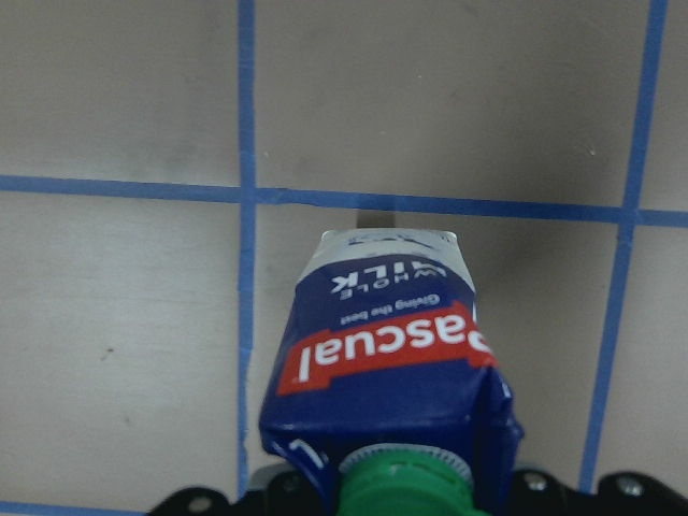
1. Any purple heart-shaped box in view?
no
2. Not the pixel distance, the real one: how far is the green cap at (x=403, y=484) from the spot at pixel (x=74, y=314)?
11.9 inches
